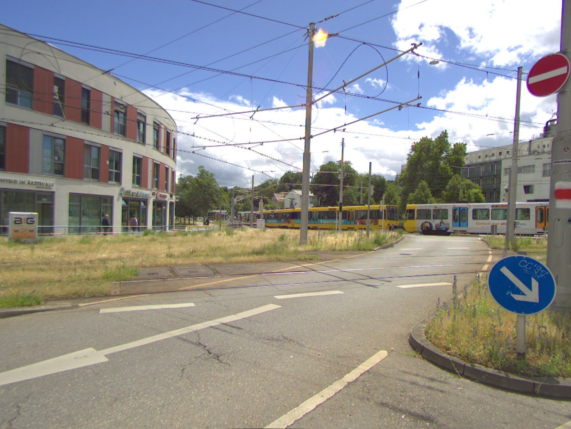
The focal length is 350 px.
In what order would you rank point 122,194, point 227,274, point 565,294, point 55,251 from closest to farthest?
1. point 565,294
2. point 227,274
3. point 55,251
4. point 122,194

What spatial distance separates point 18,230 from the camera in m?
16.0

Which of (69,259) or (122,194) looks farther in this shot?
(122,194)

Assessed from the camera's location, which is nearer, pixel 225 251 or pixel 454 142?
pixel 225 251

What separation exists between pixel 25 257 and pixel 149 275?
5.17 meters

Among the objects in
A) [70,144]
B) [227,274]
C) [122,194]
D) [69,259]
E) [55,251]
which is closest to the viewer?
[227,274]

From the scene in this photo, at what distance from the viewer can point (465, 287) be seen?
6.73m

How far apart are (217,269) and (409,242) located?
44.3 ft

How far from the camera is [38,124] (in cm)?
2275

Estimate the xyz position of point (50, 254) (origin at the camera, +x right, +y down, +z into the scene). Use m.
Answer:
(-8.08, 1.30, 11.68)

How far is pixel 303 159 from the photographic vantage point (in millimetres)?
17027

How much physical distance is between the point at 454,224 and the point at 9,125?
40343 millimetres

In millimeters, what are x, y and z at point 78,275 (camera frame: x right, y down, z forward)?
(-4833, 1364, 7980)

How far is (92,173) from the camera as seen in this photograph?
26.8 m

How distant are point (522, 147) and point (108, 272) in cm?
9095

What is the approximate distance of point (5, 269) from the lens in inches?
320

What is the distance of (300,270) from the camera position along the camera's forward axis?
965 cm

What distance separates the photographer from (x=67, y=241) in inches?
649

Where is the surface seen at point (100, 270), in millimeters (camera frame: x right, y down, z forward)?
(-4538, 1320, 8374)

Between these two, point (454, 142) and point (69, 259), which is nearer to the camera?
point (69, 259)

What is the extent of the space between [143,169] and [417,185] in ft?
168

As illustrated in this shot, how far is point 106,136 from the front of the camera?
1105 inches

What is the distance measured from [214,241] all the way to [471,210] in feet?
104
